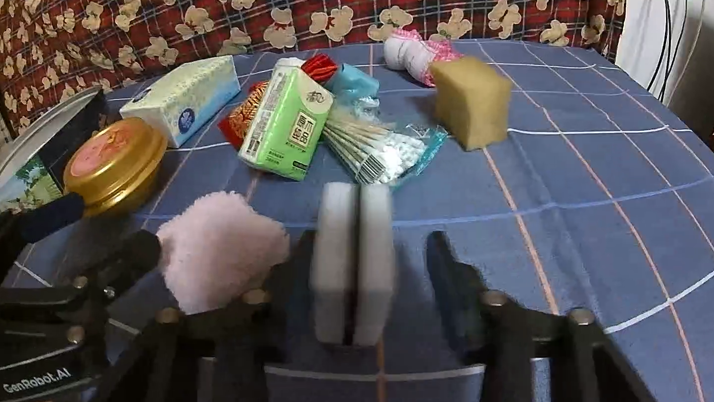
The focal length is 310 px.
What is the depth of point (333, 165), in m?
0.234
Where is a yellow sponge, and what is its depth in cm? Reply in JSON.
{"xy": [474, 95], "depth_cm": 20.9}
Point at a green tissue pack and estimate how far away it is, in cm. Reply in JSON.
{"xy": [282, 137], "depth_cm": 18.9}
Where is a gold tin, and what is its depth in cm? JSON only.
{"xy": [114, 169], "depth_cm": 16.6}
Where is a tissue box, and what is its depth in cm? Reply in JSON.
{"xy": [191, 92], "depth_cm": 27.7}
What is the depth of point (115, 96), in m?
0.449
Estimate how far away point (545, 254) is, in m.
0.152
